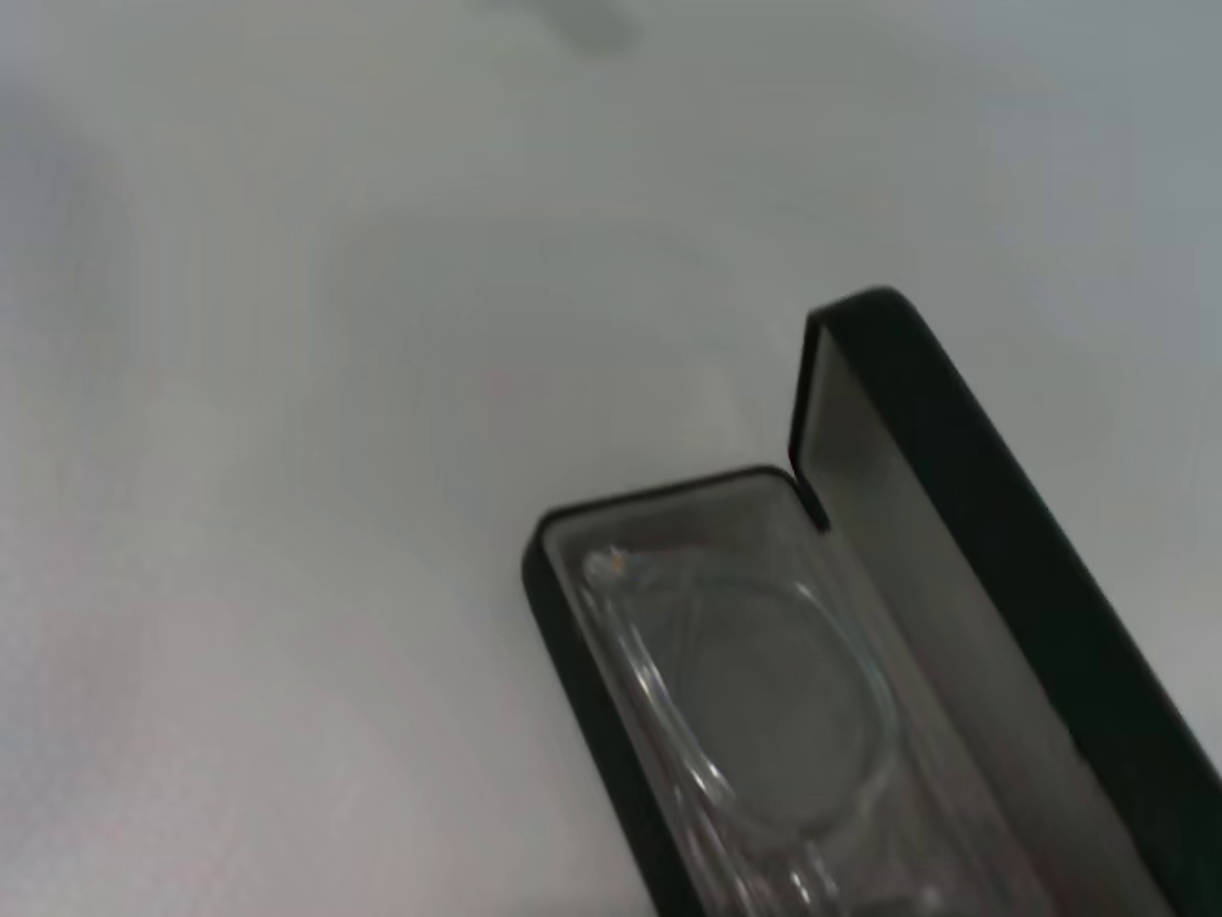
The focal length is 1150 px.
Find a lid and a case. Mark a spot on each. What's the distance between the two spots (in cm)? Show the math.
Lid: pixel (902, 463), depth ≈ 17.8 cm
Case: pixel (860, 688), depth ≈ 21.3 cm
Gap across the image ≈ 4.1 cm
Depth gap = 21.3 − 17.8 = 3.5 cm
Total distance = √(gap across the image² + depth gap²) = √(4.1² + 3.5²) = 5.4 cm
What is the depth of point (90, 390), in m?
0.207
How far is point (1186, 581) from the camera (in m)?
0.279
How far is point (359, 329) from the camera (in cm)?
23.4
